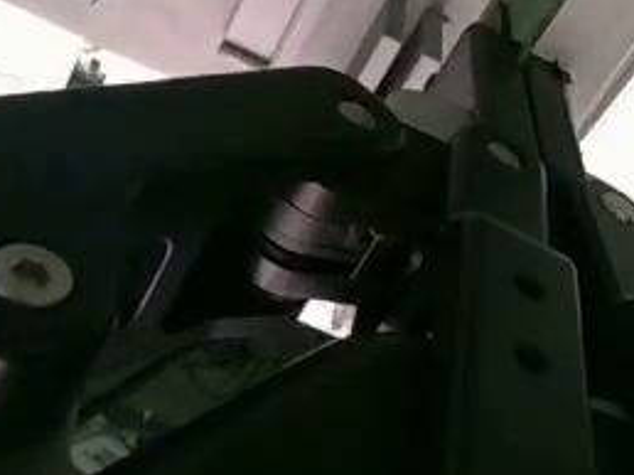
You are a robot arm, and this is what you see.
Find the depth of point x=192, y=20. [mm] 242
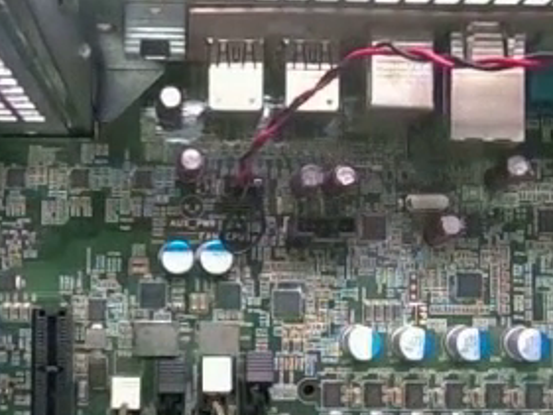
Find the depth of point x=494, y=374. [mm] 201
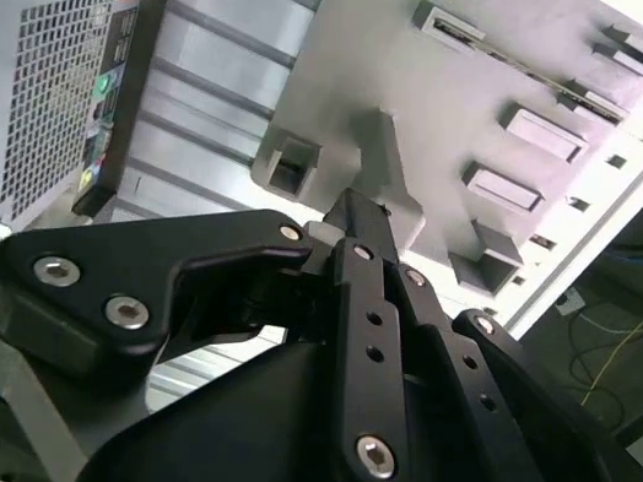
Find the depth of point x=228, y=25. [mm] 314
